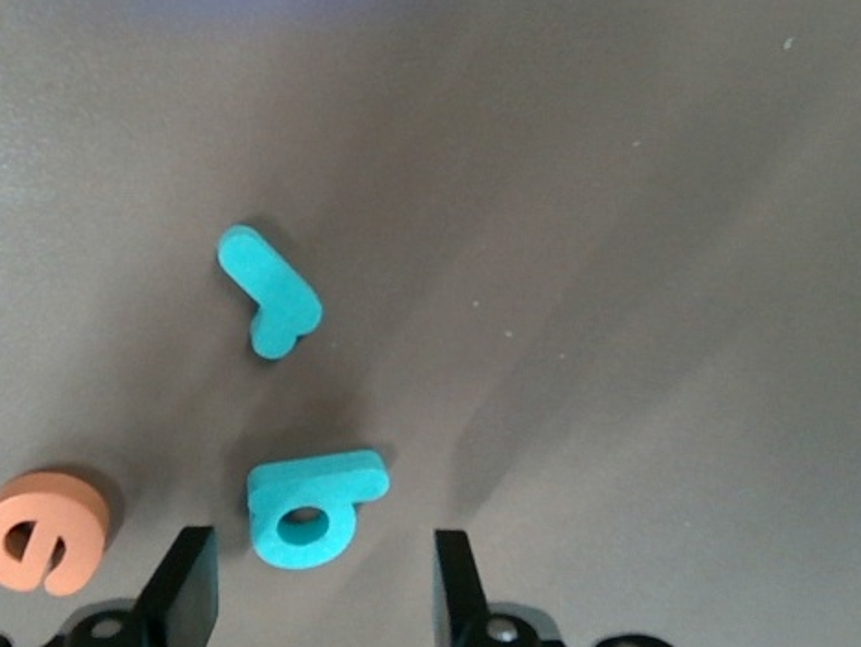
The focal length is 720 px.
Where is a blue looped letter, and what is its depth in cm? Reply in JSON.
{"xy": [337, 481], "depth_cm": 16.0}
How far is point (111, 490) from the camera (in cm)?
15.7
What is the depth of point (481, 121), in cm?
14.8
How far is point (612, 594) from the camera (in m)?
0.201
